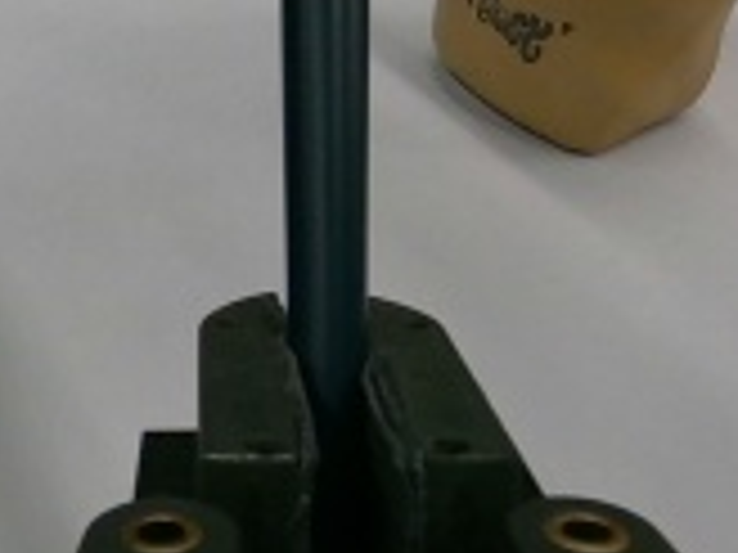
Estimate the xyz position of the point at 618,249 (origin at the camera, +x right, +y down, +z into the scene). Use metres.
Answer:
(0.065, -0.007, 0.274)

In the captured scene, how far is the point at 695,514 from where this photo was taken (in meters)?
0.213

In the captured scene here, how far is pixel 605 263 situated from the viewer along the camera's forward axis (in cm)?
26.9

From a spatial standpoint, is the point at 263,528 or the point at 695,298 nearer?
the point at 263,528

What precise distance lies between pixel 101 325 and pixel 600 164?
0.157m

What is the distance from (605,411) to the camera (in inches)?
9.08

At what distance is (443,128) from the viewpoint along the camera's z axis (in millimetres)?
307

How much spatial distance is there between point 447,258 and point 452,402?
183 mm

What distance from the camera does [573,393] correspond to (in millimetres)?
233

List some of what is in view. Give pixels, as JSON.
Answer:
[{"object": "dark handle", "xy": [321, 119]}]

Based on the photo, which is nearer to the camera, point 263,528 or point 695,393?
point 263,528

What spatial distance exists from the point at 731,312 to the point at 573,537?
0.668 feet

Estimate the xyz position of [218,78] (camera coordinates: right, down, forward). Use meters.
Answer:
(-0.049, -0.064, 0.315)

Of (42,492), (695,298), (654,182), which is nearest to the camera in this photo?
(42,492)

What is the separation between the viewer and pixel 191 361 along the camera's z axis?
22.6 cm

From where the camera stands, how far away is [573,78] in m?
0.288

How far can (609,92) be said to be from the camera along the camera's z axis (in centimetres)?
28.9

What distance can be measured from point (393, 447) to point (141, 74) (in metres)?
0.259
